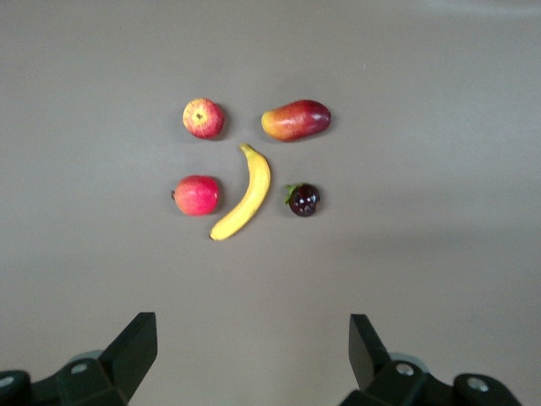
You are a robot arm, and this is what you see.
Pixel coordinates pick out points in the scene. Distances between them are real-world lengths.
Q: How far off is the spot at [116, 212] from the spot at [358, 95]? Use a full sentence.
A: Between the spot at [358, 95] and the spot at [116, 212], the distance is 52.6 cm.
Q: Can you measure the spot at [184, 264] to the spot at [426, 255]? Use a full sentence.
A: Measured point to point, the spot at [184, 264] and the spot at [426, 255] are 47.6 cm apart.
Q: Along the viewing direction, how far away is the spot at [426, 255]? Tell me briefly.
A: The depth at the spot at [426, 255] is 62.7 cm.
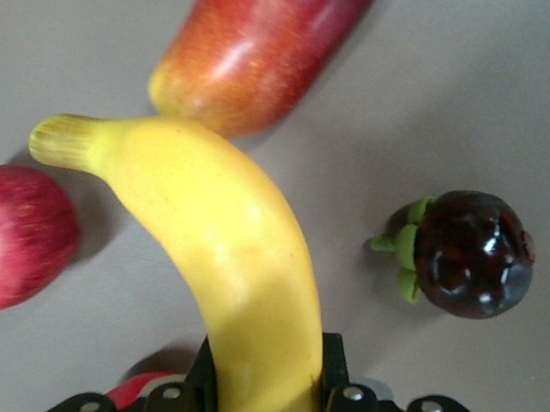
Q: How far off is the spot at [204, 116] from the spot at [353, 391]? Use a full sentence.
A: Between the spot at [353, 391] and the spot at [204, 116], the distance is 13.0 cm.
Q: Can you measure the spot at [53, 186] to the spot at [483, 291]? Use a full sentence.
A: Measured point to point, the spot at [53, 186] and the spot at [483, 291] are 21.3 cm apart.
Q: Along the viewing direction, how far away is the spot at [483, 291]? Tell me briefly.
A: The depth at the spot at [483, 291] is 19.5 cm.
